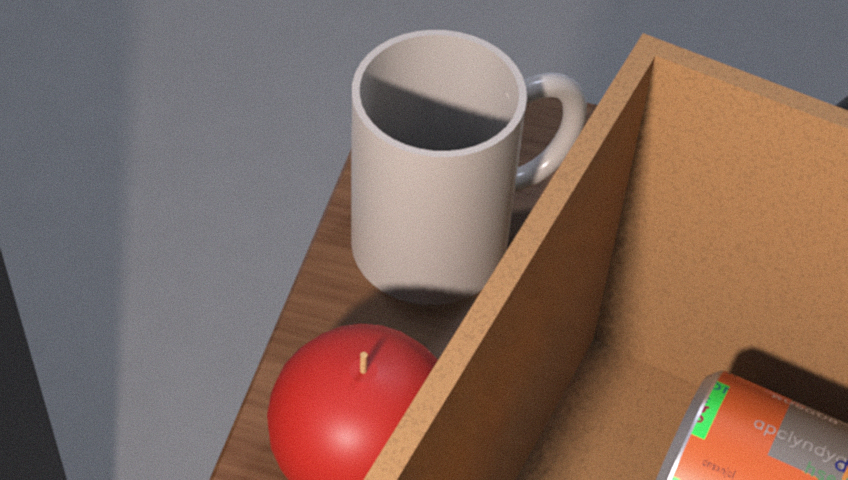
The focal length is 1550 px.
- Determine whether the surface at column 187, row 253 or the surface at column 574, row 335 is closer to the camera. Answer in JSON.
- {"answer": "surface at column 574, row 335"}
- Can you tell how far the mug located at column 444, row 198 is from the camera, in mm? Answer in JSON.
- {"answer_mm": 603}
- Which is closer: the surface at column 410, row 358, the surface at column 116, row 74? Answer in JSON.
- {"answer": "surface at column 410, row 358"}
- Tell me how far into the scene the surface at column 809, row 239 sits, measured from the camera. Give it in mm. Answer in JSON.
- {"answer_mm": 543}
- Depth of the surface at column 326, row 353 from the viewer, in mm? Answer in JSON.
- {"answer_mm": 565}
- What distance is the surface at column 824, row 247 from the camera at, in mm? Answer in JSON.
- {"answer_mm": 543}
